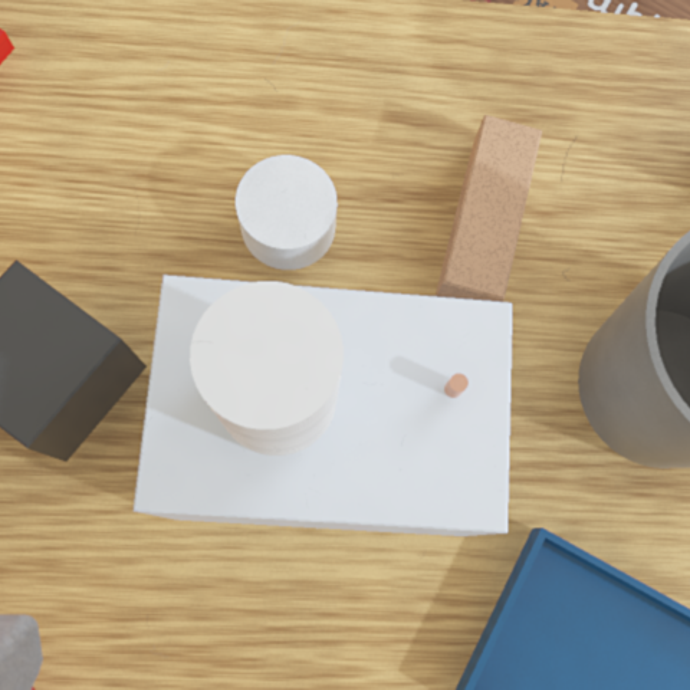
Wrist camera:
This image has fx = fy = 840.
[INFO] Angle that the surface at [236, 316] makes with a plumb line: 90°
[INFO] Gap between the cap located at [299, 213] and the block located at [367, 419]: 3 cm
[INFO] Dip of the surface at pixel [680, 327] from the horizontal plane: 0°
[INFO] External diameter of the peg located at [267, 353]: 3 cm
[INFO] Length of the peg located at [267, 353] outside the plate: 5 cm
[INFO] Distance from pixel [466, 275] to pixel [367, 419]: 8 cm
